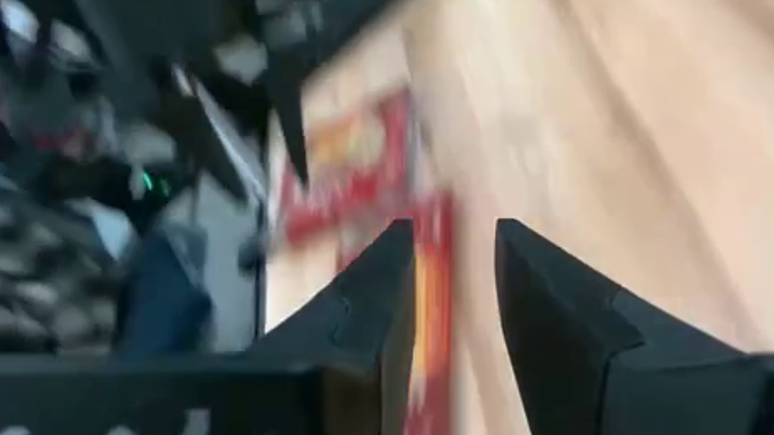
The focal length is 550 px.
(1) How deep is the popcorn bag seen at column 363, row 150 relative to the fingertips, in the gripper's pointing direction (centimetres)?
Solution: around 33.9 centimetres
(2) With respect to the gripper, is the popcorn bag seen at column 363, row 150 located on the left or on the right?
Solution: left
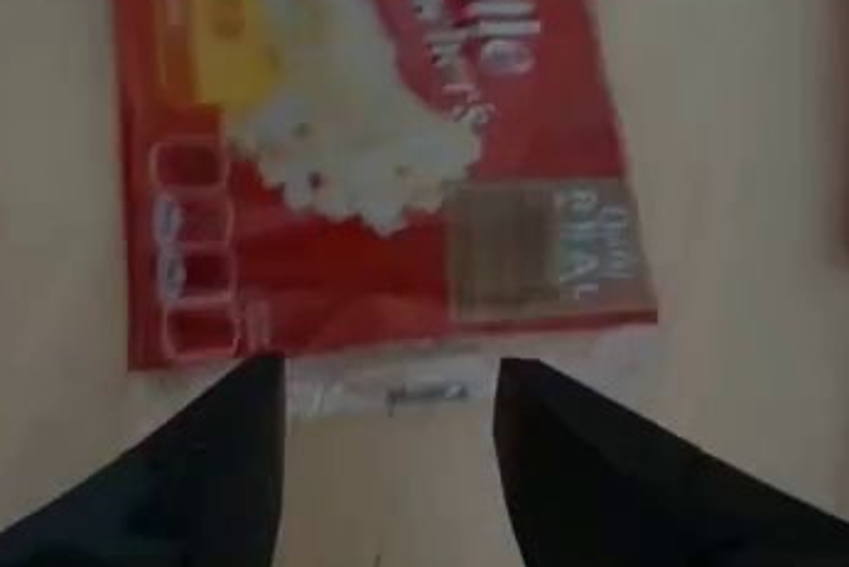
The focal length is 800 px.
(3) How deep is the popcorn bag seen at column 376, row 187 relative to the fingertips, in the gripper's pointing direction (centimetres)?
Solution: around 5.1 centimetres
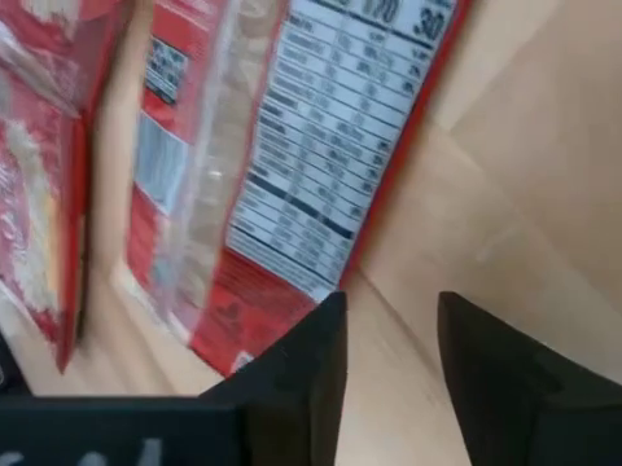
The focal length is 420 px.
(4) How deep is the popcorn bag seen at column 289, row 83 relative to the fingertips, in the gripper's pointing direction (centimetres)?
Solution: around 3.4 centimetres
